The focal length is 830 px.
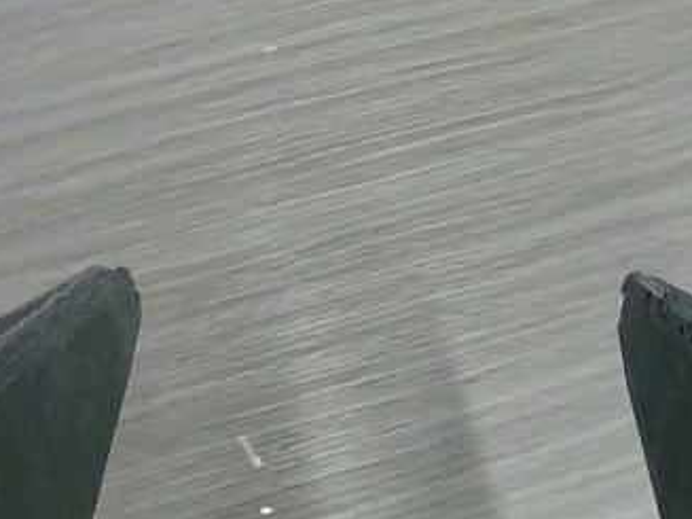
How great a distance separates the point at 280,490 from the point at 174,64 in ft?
0.508

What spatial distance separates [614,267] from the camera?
276mm

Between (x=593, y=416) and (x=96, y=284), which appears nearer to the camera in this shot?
(x=96, y=284)

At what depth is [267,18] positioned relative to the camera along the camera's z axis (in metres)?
0.312

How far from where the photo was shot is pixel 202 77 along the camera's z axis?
11.93 inches

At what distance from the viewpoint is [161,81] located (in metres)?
0.302

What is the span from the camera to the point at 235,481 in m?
0.255

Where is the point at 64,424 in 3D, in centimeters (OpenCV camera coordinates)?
(-4.0, 2.3, 12.2)

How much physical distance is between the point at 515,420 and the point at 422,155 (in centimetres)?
9.5

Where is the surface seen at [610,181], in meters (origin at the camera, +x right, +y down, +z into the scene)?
(0.093, -0.027, 0.287)

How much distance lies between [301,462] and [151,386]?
0.052 metres

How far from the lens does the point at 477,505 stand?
0.824ft

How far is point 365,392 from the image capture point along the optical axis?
0.263m

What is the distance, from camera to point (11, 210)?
0.937ft

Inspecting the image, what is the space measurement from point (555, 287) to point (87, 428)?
0.591 feet

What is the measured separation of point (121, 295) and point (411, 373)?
0.135m

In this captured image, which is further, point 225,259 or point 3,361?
point 225,259

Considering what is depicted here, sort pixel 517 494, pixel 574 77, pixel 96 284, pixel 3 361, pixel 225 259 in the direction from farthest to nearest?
pixel 574 77 > pixel 225 259 > pixel 517 494 > pixel 96 284 > pixel 3 361

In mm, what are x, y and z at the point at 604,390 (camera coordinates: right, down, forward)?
(82, 41, 262)

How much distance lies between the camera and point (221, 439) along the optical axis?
259mm

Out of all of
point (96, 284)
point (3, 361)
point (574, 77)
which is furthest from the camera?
point (574, 77)

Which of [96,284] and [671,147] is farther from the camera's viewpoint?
[671,147]

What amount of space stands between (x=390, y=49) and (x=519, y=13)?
0.053m
